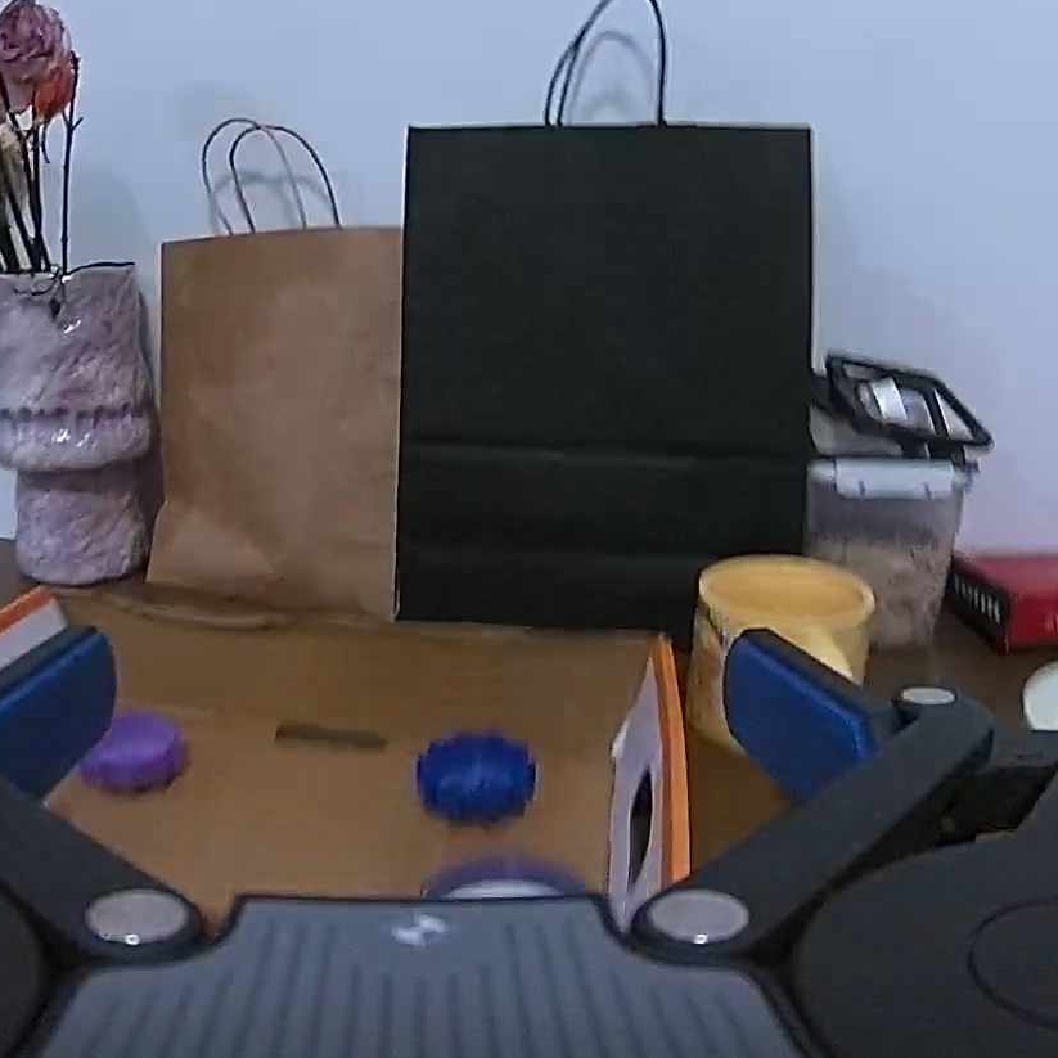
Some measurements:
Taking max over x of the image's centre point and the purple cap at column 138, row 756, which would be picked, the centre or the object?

The centre

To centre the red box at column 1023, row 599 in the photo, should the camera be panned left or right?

Right

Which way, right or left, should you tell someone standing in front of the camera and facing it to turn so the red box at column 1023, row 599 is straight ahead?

Left

